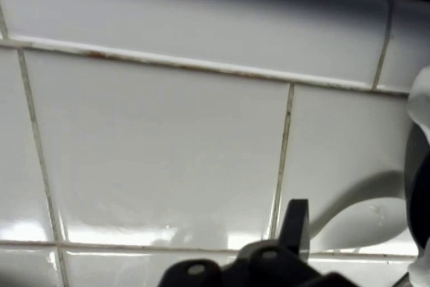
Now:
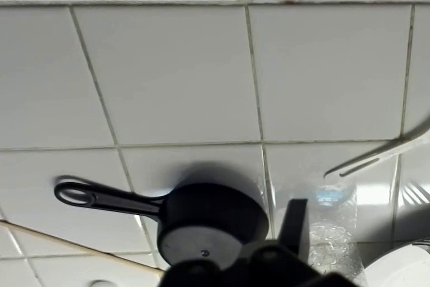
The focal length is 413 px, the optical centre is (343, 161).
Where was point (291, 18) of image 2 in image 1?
[100, 78]
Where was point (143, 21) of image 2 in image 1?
out of view
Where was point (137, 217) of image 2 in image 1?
out of view
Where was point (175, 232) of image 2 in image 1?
out of view
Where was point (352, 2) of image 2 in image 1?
[200, 68]
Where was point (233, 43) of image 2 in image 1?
out of view
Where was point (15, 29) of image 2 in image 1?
out of view
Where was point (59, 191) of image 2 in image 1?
out of view
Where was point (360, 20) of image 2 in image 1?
[213, 95]
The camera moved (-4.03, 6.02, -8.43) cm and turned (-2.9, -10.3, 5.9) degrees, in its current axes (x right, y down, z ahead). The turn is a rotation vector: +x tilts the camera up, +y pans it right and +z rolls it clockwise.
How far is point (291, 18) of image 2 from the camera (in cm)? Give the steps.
Same point in image 1: (100, 78)
Lens distortion: small
With the camera's turn undone = (100, 78) rotated by (2.9, 10.3, -5.9) degrees = (182, 84)
Disparity in x = 182 - 291 = -109 px
Pixels from centre = 182 - 343 = -161 px
Depth = (focal length · move right - pixels from centre · move ahead) / disparity = (413 · (-4.03) - (-161) · (-8.43)) / (-109) = (-1664.39 - 1357.23) / (-109) = -3021.62 / (-109) = 27.7 cm
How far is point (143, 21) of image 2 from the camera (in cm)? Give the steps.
Same point in image 1: out of view, so can't triangulate
Estimated depth ≈ 27.3 cm
